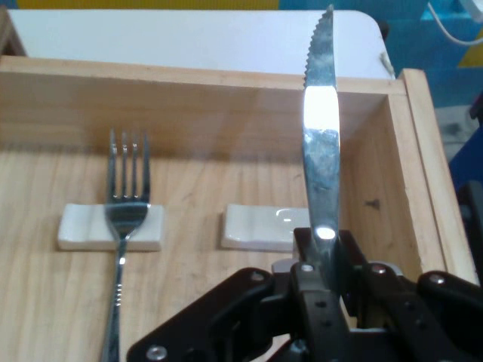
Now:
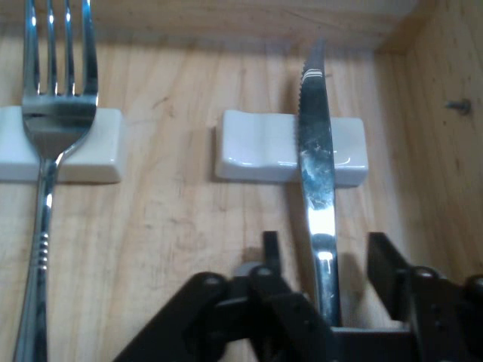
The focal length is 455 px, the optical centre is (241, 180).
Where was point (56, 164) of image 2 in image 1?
[126, 240]
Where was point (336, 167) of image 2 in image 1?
hidden
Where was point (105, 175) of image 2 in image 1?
[153, 246]
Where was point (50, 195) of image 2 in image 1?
[122, 260]
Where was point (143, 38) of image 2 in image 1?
[177, 154]
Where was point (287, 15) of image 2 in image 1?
[269, 140]
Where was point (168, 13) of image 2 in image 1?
[193, 140]
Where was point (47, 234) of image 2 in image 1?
[121, 284]
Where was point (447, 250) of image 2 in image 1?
hidden
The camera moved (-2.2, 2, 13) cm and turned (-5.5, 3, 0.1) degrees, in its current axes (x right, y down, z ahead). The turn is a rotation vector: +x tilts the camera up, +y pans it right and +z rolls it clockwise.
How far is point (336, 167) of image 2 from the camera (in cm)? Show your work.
In image 1: hidden, so can't triangulate
Estimated depth ≈ 21.9 cm
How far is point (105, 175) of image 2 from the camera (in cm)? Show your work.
In image 1: (153, 246)
Lens distortion: small
With the camera's turn undone = (153, 246) rotated by (5.5, -3, -0.1) degrees = (129, 203)
Parallax in y = 203 - 175 = 28 px
Pixels from centre = 203 - 180 = 23 px
Depth = (focal length × move down - pixels from centre × move ahead) / parallax = (455 × 2 - 23 × 13) / 28 = (910 - 299) / 28 = 611 / 28 = 21.8 cm
